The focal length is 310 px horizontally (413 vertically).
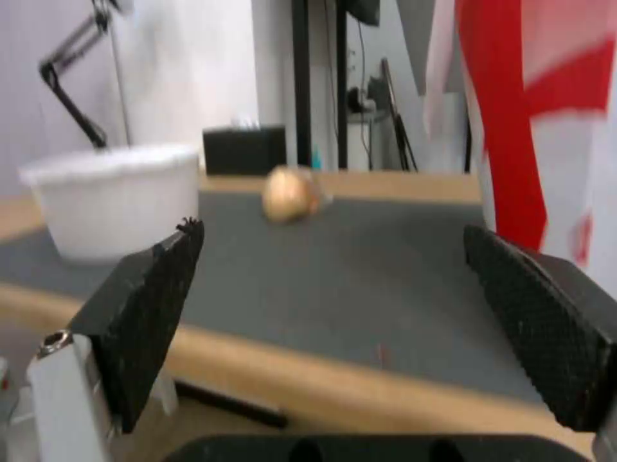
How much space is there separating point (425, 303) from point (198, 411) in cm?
126.8

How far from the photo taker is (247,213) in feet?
1.94

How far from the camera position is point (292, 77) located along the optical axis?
45.68 inches

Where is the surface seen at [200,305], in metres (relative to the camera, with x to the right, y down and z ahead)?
(-0.119, 0.062, 0.339)

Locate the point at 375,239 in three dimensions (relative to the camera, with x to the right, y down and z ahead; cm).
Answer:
(9.5, 1.1, 45.4)

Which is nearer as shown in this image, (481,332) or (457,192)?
(481,332)

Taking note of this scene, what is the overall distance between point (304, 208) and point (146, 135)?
2.839 feet

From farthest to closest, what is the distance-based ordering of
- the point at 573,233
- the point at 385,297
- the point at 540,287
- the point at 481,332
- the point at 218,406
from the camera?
the point at 218,406, the point at 385,297, the point at 481,332, the point at 573,233, the point at 540,287

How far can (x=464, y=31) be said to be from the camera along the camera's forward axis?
0.822ft

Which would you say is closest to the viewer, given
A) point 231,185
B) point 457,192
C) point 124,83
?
point 457,192

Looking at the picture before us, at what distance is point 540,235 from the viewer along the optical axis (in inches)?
8.44

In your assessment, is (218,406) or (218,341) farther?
(218,406)

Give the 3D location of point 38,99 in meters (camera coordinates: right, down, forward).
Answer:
(-1.030, -0.370, 1.185)

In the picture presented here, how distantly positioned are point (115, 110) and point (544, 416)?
51.41 inches

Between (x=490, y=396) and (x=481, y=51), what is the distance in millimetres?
192

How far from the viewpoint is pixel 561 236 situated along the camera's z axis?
0.20 metres

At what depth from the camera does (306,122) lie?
3.503 ft

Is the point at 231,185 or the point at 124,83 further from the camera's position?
the point at 124,83

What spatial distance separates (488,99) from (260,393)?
0.846 feet

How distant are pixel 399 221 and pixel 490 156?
0.27 metres

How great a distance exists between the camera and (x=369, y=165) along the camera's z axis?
6.862 ft

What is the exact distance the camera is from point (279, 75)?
1.08m

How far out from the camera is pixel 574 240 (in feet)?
0.65
